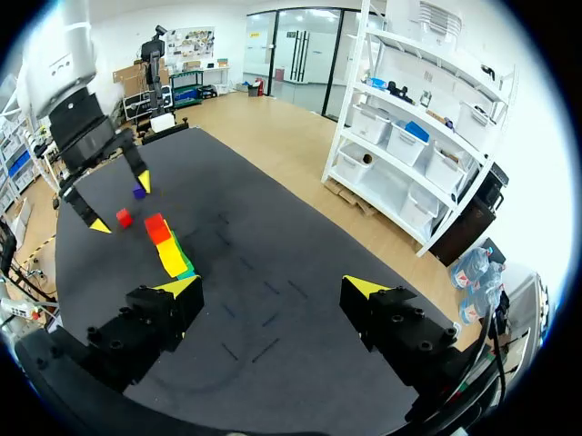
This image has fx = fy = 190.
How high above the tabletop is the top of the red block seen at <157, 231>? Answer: 5 inches
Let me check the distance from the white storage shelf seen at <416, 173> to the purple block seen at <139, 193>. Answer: 58 inches
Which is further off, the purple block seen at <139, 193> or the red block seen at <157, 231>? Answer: the purple block
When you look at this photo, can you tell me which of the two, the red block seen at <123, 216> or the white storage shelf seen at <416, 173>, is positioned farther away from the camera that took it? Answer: the white storage shelf
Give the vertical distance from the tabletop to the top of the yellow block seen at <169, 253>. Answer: 3 inches
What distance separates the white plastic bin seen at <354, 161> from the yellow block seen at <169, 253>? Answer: 57 inches
